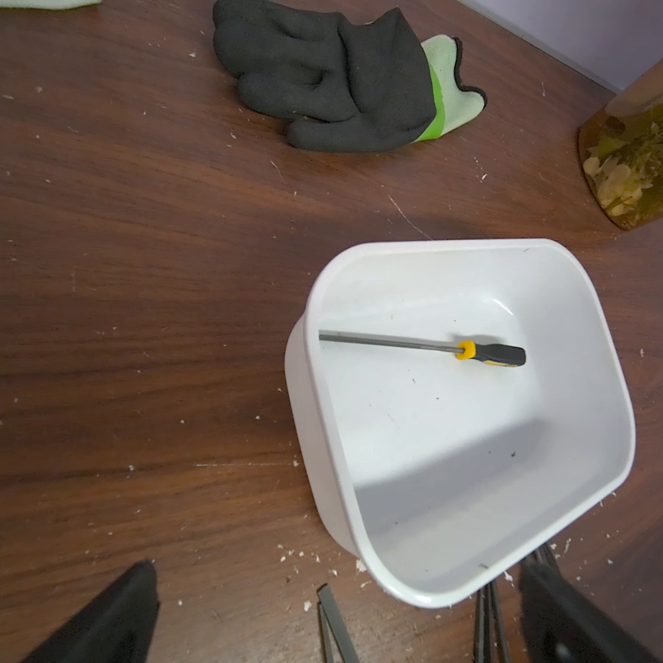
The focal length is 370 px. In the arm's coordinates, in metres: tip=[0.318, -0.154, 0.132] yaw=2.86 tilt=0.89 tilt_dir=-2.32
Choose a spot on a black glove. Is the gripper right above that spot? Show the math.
Black glove: at (331, 74)
Where the gripper would land: (226, 526)
Gap right in the image ≈ 0.041 m
Gap up in the image ≈ 0.274 m
Image right, in the arm's axes = (cos(yaw), sin(yaw)) = (cos(2.86), sin(2.86)) = (-0.961, 0.278)
Image up, in the arm's axes = (-sin(yaw), cos(yaw)) = (-0.278, -0.961)
Move = gap right × image right + gap up × image up = 0.041 × (-0.961, 0.278) + 0.274 × (-0.278, -0.961) = (-0.116, -0.252) m
Goal = tip + move = (0.318, -0.154) + (-0.116, -0.252) = (0.202, -0.406) m
Length of the move = √((-0.116)² + (-0.252)²) = 0.277 m
Lined up (within 0.02 m)? 0.277 ≥ 0.02, so no
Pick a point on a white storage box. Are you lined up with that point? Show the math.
White storage box: at (460, 457)
Where the gripper would land: (226, 526)
Gap right in the image ≈ 0.162 m
Gap up in the image ≈ 0.035 m
Image right, in the arm's axes = (cos(yaw), sin(yaw)) = (cos(2.86), sin(2.86)) = (-0.961, 0.278)
Image up, in the arm's axes = (-sin(yaw), cos(yaw)) = (-0.278, -0.961)
Move = gap right × image right + gap up × image up = 0.162 × (-0.961, 0.278) + 0.035 × (-0.278, -0.961) = (-0.165, 0.011) m
Goal = tip + move = (0.318, -0.154) + (-0.165, 0.011) = (0.153, -0.143) m
Length of the move = √((-0.165)² + 0.011²) = 0.165 m
Lined up (within 0.02 m)? 0.165 ≥ 0.02, so no
